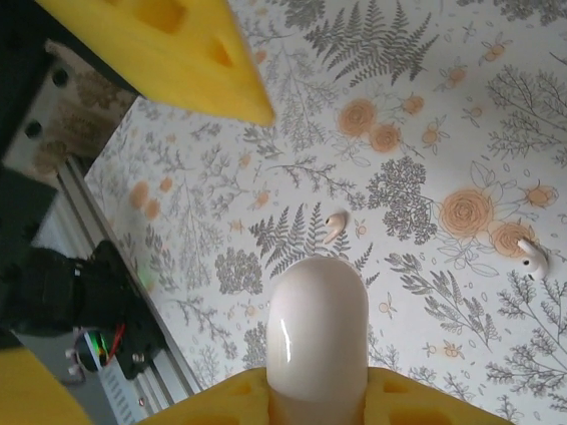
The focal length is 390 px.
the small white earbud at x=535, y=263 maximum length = 0.027 metres.
